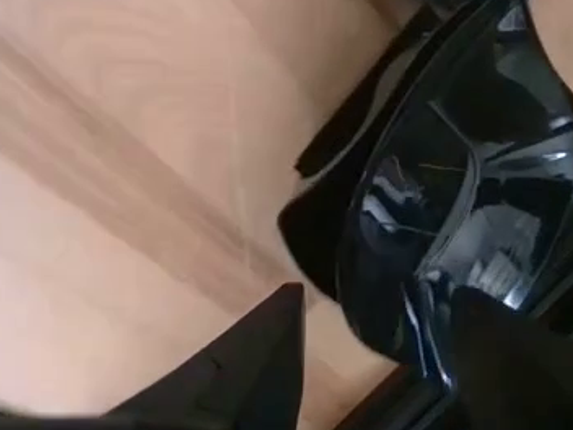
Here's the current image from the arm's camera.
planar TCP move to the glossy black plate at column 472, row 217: Right: 3 centimetres, up: 0 centimetres.
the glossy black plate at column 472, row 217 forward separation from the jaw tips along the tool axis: 5 centimetres.
